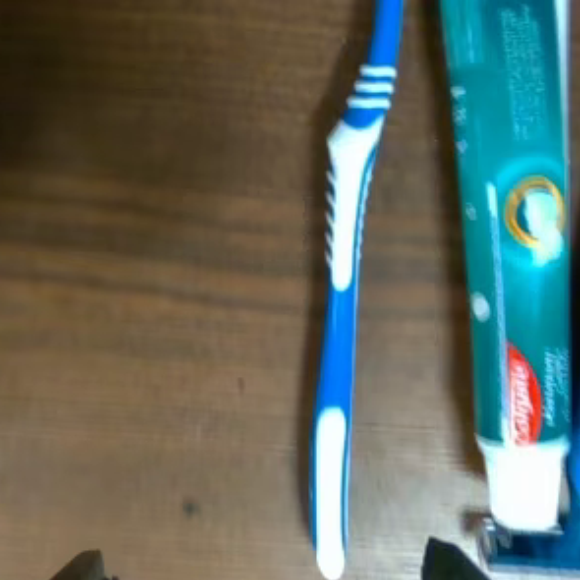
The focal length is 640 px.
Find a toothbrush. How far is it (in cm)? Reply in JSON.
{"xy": [356, 134], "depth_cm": 14.6}
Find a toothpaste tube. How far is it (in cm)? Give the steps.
Location: (506, 36)
Edges: (467, 265), (569, 264)
Size in the image = √((569 − 467)² + (265 − 264)²) = 102 px
Physical size ≈ 2.2 cm
Depth = focal length × physical size / size in the image = 640 × 2.2 / 102 = 13.8 cm
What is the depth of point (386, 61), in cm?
14.6
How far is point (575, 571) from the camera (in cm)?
16.9
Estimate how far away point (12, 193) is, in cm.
16.1
